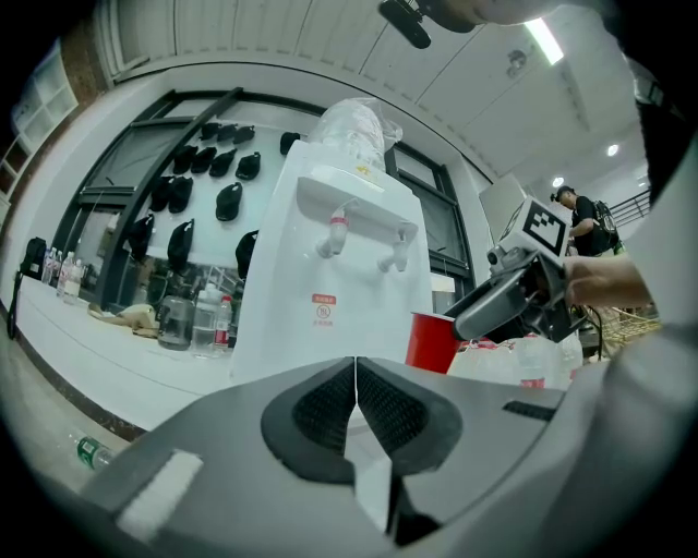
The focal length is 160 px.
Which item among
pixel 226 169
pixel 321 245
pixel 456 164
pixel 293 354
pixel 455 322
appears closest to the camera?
pixel 455 322

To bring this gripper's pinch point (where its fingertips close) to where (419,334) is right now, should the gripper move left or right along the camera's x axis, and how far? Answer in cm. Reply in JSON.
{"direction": "right", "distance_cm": 6.4}

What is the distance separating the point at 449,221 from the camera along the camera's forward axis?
1516 mm

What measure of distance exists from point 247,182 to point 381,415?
122.9 cm

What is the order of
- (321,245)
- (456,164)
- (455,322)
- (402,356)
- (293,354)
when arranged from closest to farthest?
(455,322)
(293,354)
(321,245)
(402,356)
(456,164)

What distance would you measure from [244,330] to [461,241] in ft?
6.093

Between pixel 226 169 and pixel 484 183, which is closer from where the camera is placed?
pixel 226 169

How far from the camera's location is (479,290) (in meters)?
0.197

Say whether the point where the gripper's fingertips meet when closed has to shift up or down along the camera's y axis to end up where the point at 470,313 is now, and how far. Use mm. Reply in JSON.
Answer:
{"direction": "up", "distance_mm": 20}

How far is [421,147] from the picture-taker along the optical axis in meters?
1.651

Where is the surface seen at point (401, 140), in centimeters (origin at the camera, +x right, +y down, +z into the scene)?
(59.5, -165.0, 160.2)

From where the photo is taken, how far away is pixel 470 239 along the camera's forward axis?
1448mm

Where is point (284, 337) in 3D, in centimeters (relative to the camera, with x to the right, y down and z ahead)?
(-8.1, 7.2, 18.2)

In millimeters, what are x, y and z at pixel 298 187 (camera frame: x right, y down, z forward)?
(-78, -129, 215)

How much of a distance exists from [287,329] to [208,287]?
47.5 centimetres

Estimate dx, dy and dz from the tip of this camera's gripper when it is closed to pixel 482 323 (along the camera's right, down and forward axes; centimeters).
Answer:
(11.3, -1.0, 1.8)

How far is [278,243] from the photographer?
0.179 m

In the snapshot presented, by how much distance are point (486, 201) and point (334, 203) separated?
1845mm

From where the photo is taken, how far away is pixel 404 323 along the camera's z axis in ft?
0.892

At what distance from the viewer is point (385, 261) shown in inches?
10.95

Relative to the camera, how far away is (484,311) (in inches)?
4.99

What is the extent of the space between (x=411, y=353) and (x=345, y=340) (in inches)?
3.54

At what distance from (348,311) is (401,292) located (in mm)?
111

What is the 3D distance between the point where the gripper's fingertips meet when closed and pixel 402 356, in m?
0.182

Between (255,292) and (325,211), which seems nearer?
(255,292)

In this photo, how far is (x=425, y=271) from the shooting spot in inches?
11.87

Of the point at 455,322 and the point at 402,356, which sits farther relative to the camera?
the point at 402,356
